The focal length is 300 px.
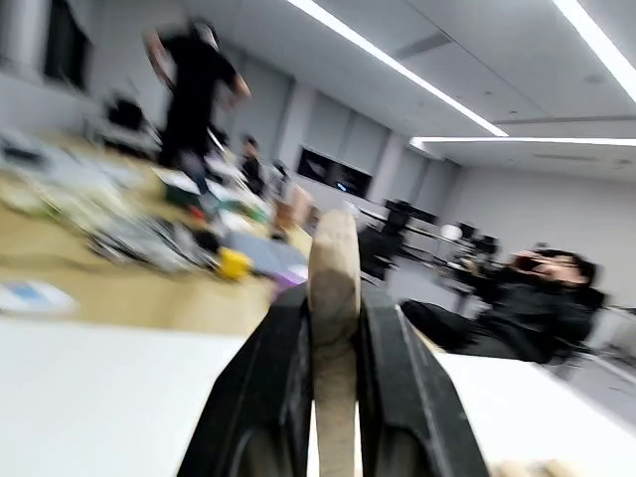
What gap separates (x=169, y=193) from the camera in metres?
0.957

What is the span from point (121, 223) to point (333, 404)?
2.214 feet

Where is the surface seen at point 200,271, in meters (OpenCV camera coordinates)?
(-0.243, 0.020, 0.576)

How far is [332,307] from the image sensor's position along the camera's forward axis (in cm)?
7.3

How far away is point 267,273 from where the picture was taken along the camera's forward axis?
67.4 centimetres

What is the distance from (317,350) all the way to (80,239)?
24.69 inches

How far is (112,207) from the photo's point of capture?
65.9cm

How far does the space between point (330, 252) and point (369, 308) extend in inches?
0.66

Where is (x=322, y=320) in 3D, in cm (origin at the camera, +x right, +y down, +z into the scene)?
(-0.1, 1.5, 7.4)

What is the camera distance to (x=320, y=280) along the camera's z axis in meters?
0.072

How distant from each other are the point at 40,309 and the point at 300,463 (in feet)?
1.368

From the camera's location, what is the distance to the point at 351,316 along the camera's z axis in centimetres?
7.4

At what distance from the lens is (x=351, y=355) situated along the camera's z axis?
7.6 cm

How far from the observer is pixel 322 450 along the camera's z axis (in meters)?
0.092

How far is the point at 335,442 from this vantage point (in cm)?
9.0

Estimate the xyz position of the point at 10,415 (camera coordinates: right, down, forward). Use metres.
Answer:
(-0.235, 0.115, 0.217)

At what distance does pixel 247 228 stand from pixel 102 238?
46.7 centimetres
